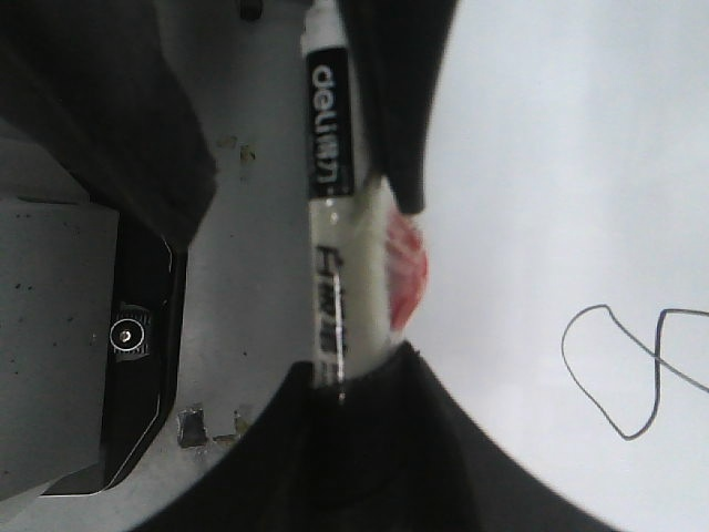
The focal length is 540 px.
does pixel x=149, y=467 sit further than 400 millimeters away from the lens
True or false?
True
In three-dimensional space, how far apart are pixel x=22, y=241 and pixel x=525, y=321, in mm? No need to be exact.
536 millimeters
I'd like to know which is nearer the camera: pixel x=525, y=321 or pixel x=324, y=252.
Pixel x=324, y=252
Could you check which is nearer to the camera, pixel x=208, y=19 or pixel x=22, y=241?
Pixel x=22, y=241
